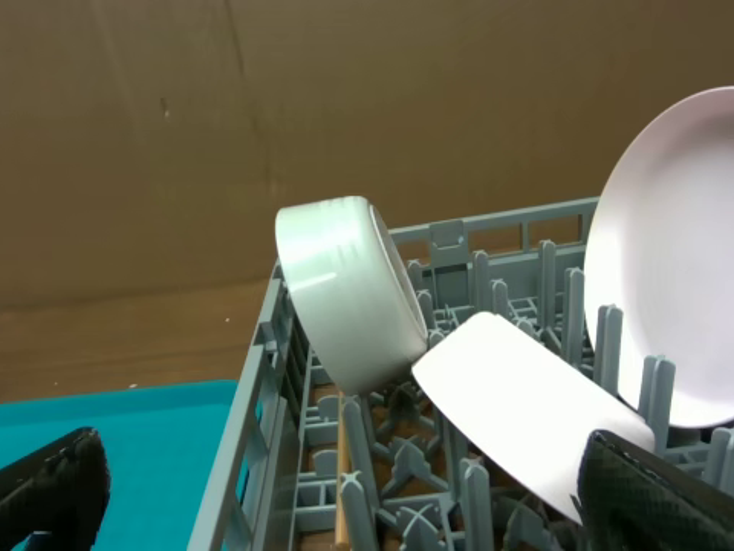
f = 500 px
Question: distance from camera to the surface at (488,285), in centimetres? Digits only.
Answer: 44.7

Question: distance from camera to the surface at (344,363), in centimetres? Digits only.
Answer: 23.8

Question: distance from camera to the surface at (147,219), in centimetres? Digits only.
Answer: 61.5

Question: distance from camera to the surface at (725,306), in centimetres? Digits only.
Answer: 27.5

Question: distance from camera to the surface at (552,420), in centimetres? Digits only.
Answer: 21.0

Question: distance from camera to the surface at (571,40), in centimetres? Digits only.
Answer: 52.1

